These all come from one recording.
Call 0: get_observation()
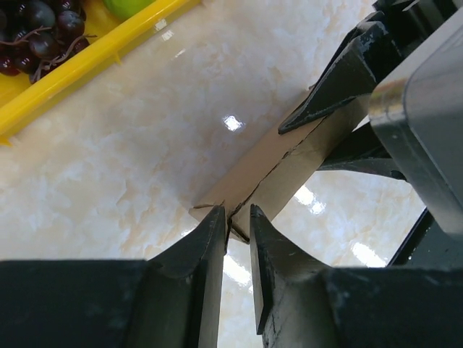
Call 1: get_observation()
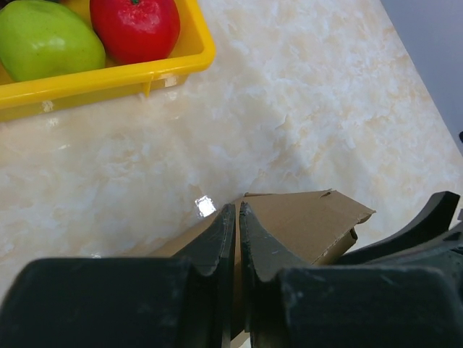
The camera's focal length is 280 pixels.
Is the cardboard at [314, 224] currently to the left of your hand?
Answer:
No.
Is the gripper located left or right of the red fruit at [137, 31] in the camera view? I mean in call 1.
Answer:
right
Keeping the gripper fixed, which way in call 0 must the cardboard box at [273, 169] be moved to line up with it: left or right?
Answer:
left
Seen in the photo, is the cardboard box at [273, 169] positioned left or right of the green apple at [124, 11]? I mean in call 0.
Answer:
right
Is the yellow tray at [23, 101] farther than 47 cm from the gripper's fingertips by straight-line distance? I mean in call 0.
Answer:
No.
